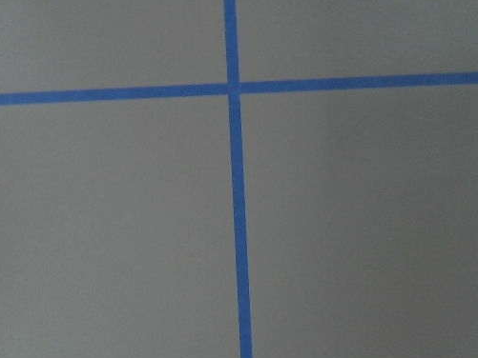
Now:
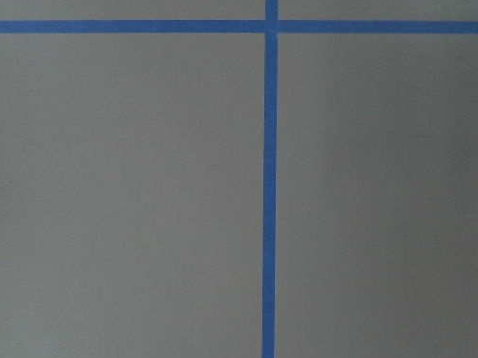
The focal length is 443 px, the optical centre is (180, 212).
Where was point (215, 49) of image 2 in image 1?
[181, 111]
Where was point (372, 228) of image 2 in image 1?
[340, 273]
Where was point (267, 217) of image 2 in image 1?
[239, 267]
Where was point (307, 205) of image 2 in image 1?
[277, 253]
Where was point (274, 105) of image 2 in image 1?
[240, 161]
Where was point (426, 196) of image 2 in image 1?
[389, 240]
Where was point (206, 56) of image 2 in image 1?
[174, 119]
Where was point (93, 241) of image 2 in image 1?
[76, 297]
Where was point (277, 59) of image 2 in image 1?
[240, 118]
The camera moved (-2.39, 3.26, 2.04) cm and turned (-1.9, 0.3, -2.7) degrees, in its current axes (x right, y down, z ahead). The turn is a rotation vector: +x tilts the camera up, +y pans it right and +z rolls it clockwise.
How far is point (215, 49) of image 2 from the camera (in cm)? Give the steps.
Match in image 1: (181, 111)
Lens distortion: small
With the camera's turn undone = (181, 111) rotated by (1.9, -0.3, 2.7) degrees = (184, 96)
Parallax in y = 96 − 49 = 47 px
Pixels from centre = 96 − 212 = -116 px
Depth = (focal length × move down − pixels from centre × move ahead) / parallax = (443 × 3.26 − (-116) × 2.04) / 47 = (1444.18 − (-236.64)) / 47 = 1680.82 / 47 = 35.8 cm
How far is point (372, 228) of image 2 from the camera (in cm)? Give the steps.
Match in image 1: (340, 273)
Lens distortion: small
With the camera's turn undone = (340, 273) rotated by (1.9, -0.3, 2.7) degrees = (334, 265)
Parallax in x = 334 − 372 = -38 px
Pixels from centre = 334 − 180 = 154 px
Depth = (focal length × move right − pixels from centre × move ahead) / parallax = (443 × (-2.39) − 154 × 2.04) / (-38) = (-1058.77 − 314.16) / (-38) = -1372.93 / (-38) = 36.1 cm
